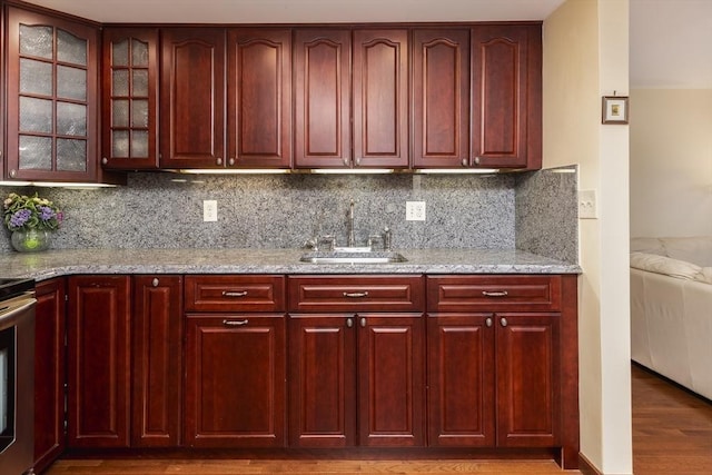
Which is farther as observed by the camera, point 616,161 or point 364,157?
point 364,157

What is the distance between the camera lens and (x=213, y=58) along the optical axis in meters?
2.43

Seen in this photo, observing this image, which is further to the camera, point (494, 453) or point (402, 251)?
point (402, 251)

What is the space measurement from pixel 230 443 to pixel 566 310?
1607 millimetres

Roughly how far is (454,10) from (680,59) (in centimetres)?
255

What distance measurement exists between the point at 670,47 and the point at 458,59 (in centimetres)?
203

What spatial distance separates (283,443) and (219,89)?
5.77ft

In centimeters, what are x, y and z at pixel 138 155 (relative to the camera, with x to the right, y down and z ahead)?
(-114, -43, 246)

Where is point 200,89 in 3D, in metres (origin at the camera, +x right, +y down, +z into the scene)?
(-0.80, -0.76, 2.43)

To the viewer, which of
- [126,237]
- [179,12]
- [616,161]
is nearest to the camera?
[616,161]

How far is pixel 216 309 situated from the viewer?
2.09 metres

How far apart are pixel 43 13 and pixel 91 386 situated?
70.3 inches

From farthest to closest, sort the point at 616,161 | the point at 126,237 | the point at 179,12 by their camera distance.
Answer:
1. the point at 126,237
2. the point at 179,12
3. the point at 616,161

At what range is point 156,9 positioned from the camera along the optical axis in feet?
7.44

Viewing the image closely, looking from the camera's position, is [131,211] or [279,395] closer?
[279,395]

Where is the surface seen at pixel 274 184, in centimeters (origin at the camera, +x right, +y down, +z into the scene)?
(-48, -32, 278)

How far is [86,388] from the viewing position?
6.81 ft

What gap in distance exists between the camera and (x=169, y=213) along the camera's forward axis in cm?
277

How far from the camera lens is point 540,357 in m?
2.07

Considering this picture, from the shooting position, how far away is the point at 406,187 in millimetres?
2781

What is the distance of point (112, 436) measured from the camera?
6.88 feet

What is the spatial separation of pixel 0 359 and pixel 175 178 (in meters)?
1.41

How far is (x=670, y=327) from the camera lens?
3010mm
